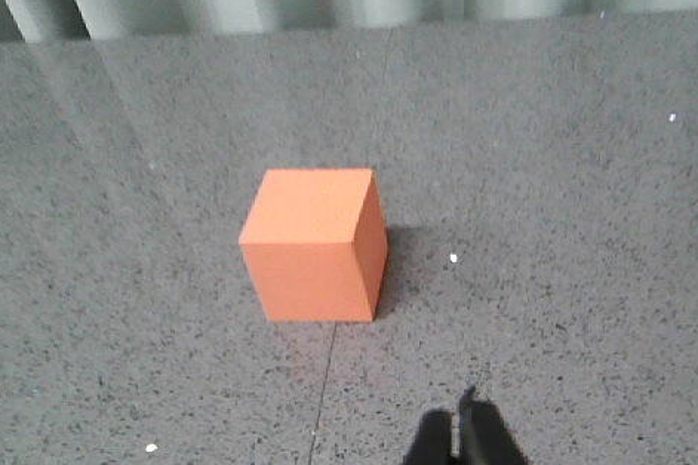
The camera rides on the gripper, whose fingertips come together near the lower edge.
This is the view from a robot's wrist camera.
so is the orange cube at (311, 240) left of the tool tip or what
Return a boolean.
True
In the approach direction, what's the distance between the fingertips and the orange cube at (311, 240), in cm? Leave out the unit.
24.9
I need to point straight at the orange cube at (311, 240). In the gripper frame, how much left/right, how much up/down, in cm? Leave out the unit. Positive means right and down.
(-7.3, 4.8)
